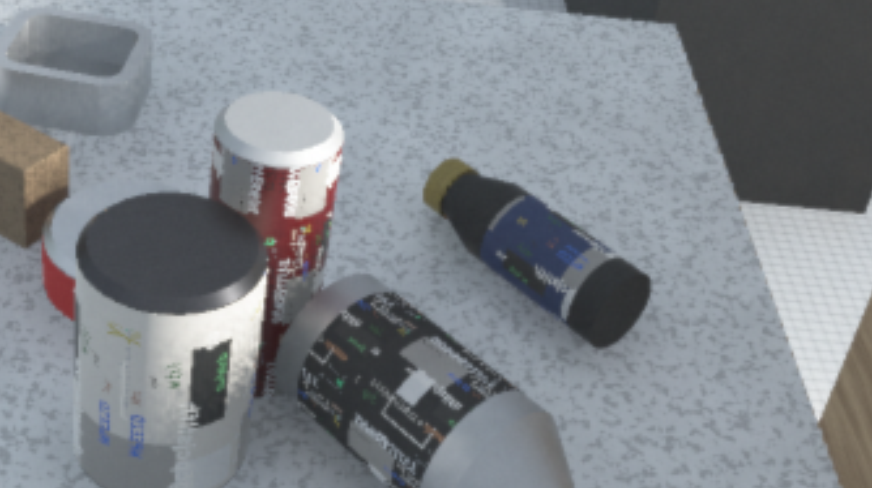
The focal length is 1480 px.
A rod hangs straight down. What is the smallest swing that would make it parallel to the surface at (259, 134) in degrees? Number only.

88

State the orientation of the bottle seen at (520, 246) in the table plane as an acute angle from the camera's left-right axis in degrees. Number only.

47

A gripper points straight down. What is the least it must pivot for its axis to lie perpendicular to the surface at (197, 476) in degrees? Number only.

90

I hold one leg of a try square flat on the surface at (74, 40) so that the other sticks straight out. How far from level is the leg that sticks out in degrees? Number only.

0

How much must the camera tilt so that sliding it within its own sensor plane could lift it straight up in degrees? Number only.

37

